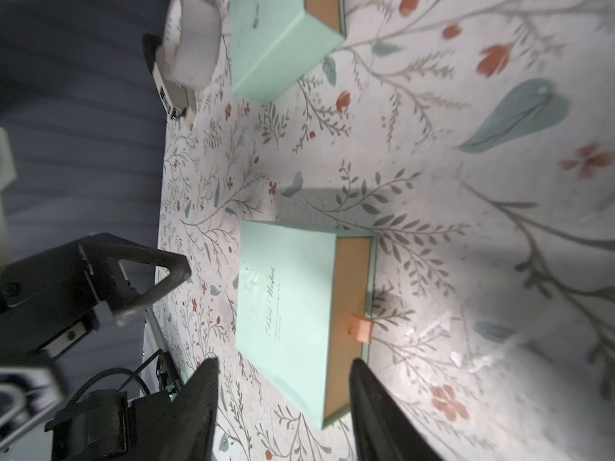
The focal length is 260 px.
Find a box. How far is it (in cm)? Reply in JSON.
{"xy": [283, 303], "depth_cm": 15.0}
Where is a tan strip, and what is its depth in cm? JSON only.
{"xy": [351, 286], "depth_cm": 13.4}
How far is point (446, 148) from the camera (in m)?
0.12
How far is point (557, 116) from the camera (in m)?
0.09
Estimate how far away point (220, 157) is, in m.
0.31
